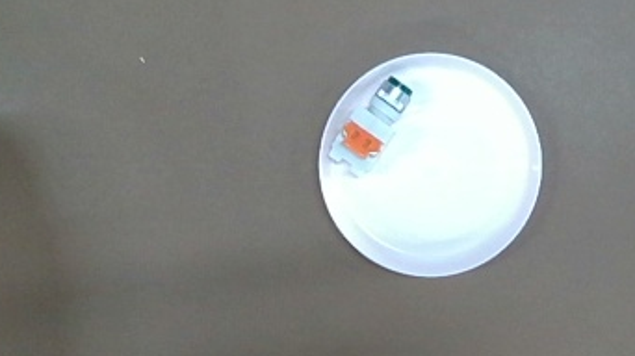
<question>Does a 39 cm opening suffice to grasp the plate across its width? Reply YES or NO.</question>
<answer>YES</answer>
<question>How far are the plate near (455, 193) and the block near (372, 127) from each other? Answer in a sentence.</question>
<answer>Measured point to point, the plate and the block are 9.1 cm apart.</answer>
<question>Give me the depth of the block. Answer in a sentence.</question>
<answer>Looking through the camera, the block is about 58.0 cm away.</answer>
<question>Let me know the depth of the plate. Answer in a sentence.</question>
<answer>From the viewpoint of this photo, the plate is 60.9 cm away.</answer>
